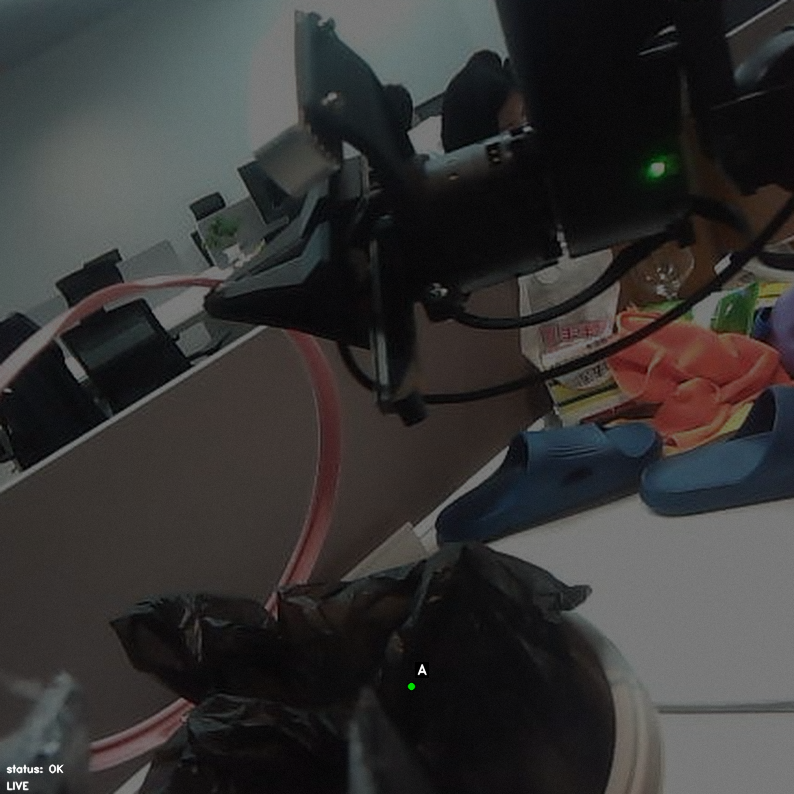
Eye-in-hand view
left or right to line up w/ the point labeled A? Right
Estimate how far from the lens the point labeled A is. Around 29.5 centimetres
